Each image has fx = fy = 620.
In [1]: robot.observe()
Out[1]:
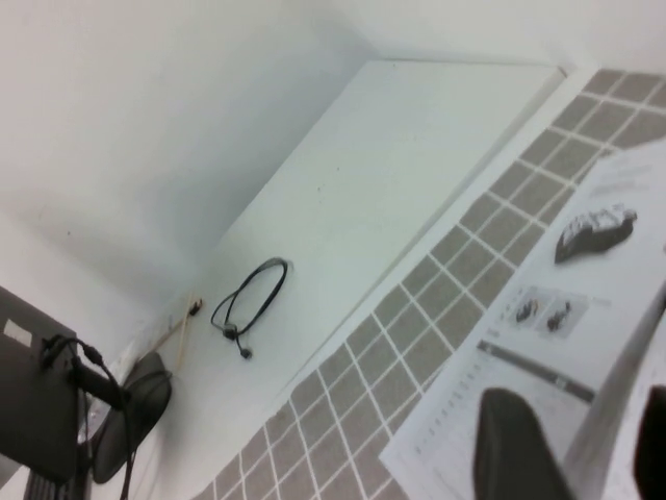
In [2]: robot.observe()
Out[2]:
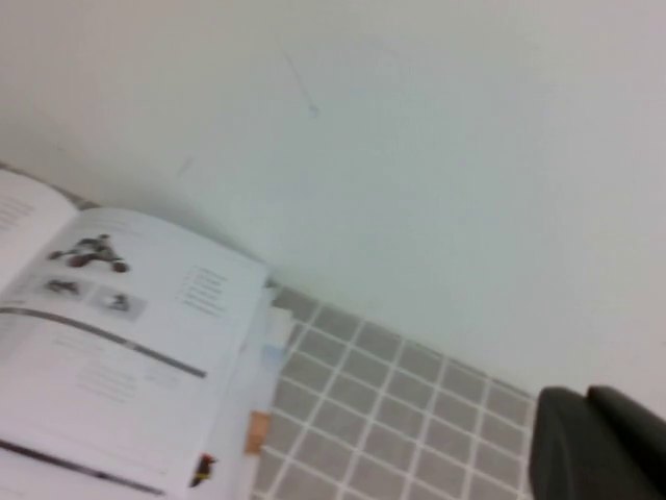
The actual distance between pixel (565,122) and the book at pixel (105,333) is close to 16.0 in.
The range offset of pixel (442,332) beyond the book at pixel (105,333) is 5.5 in.
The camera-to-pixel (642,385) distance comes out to 24.2 in.
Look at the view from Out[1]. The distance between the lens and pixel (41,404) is 29.9 in.
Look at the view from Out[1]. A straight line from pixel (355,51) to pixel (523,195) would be 28.2 in long.
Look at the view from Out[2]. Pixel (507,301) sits 24.0 in from the camera.
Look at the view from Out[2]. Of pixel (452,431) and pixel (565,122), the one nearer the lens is pixel (565,122).
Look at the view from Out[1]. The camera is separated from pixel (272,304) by 32.3 in.
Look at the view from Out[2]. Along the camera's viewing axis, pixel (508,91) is 19.5 in out.
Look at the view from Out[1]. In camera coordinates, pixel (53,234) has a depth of 48.9 in.
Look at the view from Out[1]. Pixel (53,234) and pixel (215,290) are 17.0 in apart.
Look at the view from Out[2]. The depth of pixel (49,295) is 20.9 in.
